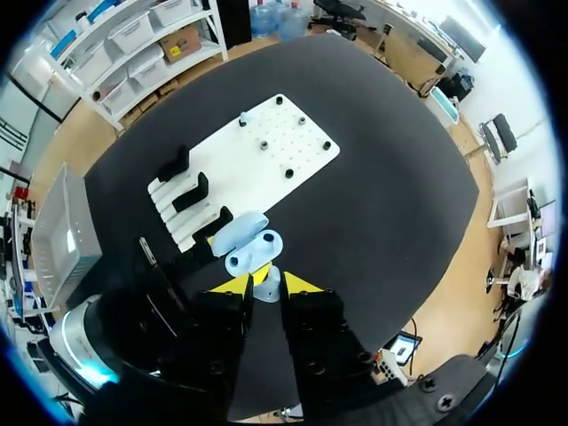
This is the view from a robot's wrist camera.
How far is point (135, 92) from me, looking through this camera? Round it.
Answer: around 41 in
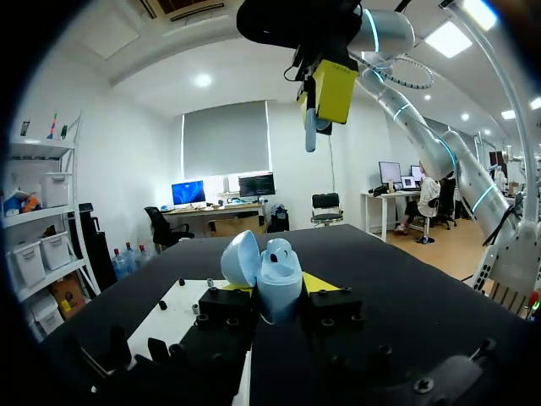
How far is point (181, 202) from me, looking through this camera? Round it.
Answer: around 105 in
